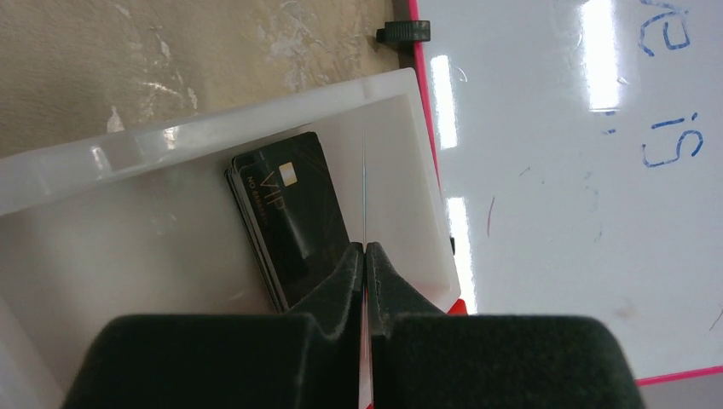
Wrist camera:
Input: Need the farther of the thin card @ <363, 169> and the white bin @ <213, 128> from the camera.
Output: The thin card is deeper.
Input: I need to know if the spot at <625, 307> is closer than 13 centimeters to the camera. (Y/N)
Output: N.
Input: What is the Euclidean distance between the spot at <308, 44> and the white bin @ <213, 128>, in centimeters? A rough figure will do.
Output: Straight line: 14 centimeters.
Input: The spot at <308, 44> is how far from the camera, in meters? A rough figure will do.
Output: Roughly 0.22 meters from the viewpoint.
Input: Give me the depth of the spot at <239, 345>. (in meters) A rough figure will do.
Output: Depth: 0.03 meters.
